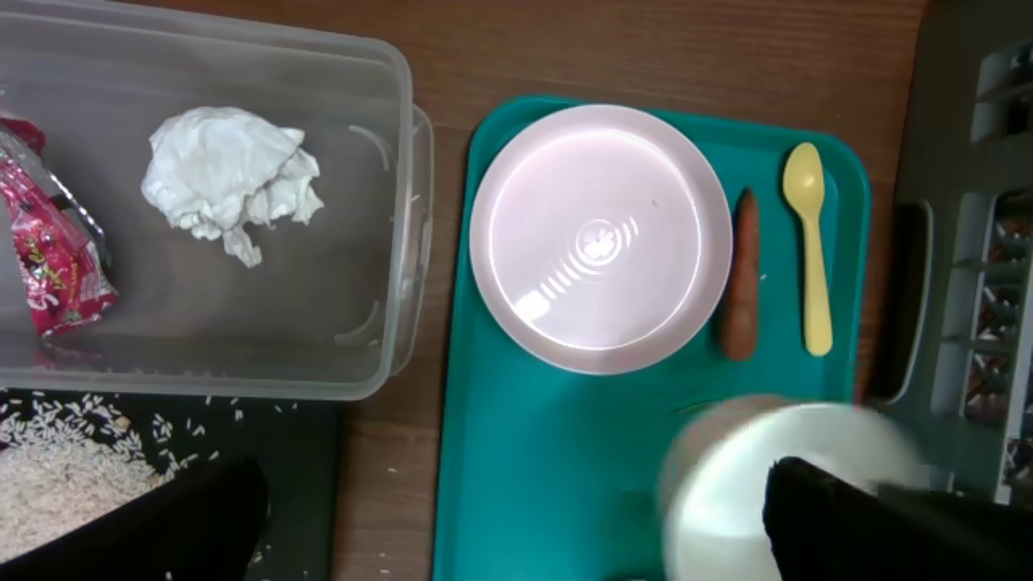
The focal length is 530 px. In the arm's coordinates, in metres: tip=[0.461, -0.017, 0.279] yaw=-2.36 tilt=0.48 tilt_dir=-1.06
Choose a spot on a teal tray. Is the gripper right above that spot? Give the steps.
Teal tray: pixel (557, 436)
Where the gripper would land: (461, 339)
Gap right in the image ≈ 0.070 m
Gap up in the image ≈ -0.071 m
Image right, in the arm's axes = (cos(yaw), sin(yaw)) = (cos(-2.36), sin(-2.36)) = (-0.710, -0.704)
Image up, in the arm's axes = (-sin(yaw), cos(yaw)) = (0.704, -0.710)
Move = gap right × image right + gap up × image up = 0.070 × (-0.710, -0.704) + (-0.071) × (0.704, -0.710) = (-0.100, 0.001) m
Target = tip + move = (0.461, -0.017) + (-0.100, 0.001) = (0.361, -0.016) m
Length of the move = √((-0.100)² + 0.001²) = 0.100 m
Lined up (within 0.02 m)? 0.100 ≥ 0.02, so no
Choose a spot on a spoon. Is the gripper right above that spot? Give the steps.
Spoon: pixel (801, 178)
Where the gripper would land: (461, 339)
Gap right in the image ≈ 0.248 m
Gap up in the image ≈ 0.121 m
Image right, in the arm's axes = (cos(yaw), sin(yaw)) = (cos(-2.36), sin(-2.36)) = (-0.710, -0.704)
Image up, in the arm's axes = (-sin(yaw), cos(yaw)) = (0.704, -0.710)
Move = gap right × image right + gap up × image up = 0.248 × (-0.710, -0.704) + 0.121 × (0.704, -0.710) = (-0.091, -0.261) m
Target = tip + move = (0.461, -0.017) + (-0.091, -0.261) = (0.370, -0.278) m
Length of the move = √((-0.091)² + (-0.261)²) = 0.276 m
Lined up (within 0.02 m)? 0.276 ≥ 0.02, so no
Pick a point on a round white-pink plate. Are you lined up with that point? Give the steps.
Round white-pink plate: pixel (601, 226)
Where the gripper would land: (461, 339)
Gap right in the image ≈ 0.099 m
Gap up in the image ≈ 0.082 m
Image right, in the arm's axes = (cos(yaw), sin(yaw)) = (cos(-2.36), sin(-2.36)) = (-0.710, -0.704)
Image up, in the arm's axes = (-sin(yaw), cos(yaw)) = (0.704, -0.710)
Move = gap right × image right + gap up × image up = 0.099 × (-0.710, -0.704) + 0.082 × (0.704, -0.710) = (-0.013, -0.128) m
Target = tip + move = (0.461, -0.017) + (-0.013, -0.128) = (0.448, -0.145) m
Length of the move = √((-0.013)² + (-0.128)²) = 0.129 m
Lined up (within 0.02 m)? 0.129 ≥ 0.02, so no
